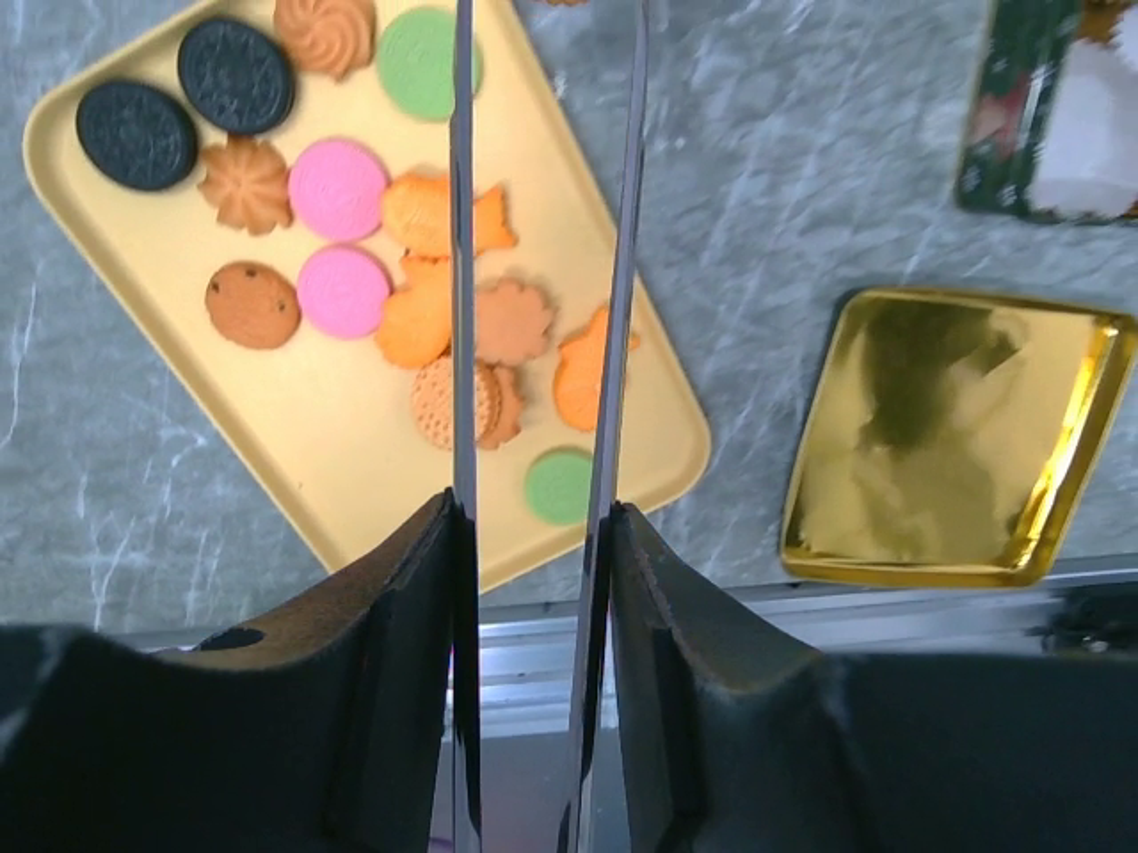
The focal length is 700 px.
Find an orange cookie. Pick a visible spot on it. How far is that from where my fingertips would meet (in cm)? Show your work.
Where the fingertips would meet: pixel (539, 513), depth ≈ 14.9 cm
Orange cookie: pixel (511, 310), depth ≈ 33.7 cm
Forward = object depth − fingertip depth = 33.7 − 14.9 = 18.8 cm
Right of the fingertips ≈ -2.1 cm
Down from the fingertips ≈ -7.6 cm
Straight-line distance = √(forward² + right² + down²) = √(18.8² + (-2.1)² + (-7.6)²) = 20.4 cm
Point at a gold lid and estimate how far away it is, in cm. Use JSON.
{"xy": [962, 413], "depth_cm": 39.6}
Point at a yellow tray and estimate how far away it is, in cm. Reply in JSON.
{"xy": [313, 413], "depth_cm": 36.0}
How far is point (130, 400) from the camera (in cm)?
35.3
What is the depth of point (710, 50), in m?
0.317
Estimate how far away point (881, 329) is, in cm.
37.1
